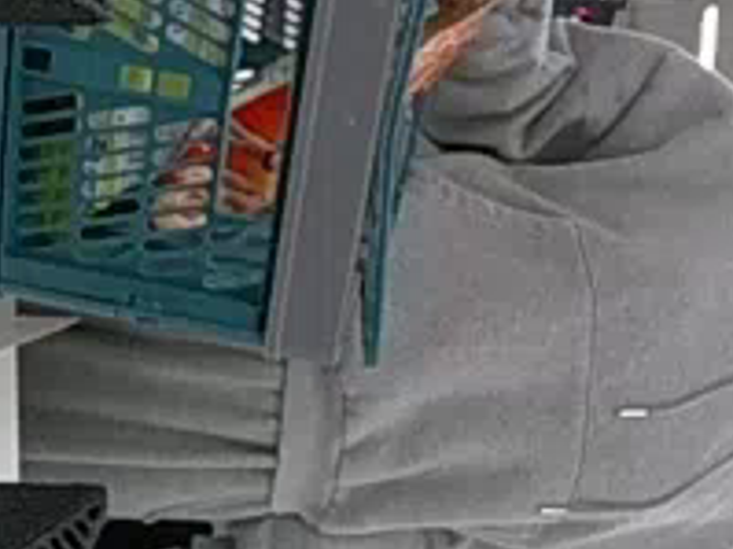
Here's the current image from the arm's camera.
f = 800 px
The range from the camera to the point at (373, 484) is 69.2 centimetres.
Along the camera's viewing axis, the point at (152, 488) is 69.6 centimetres out.
The point at (370, 510) lies at roughly 68.9 centimetres from the camera.
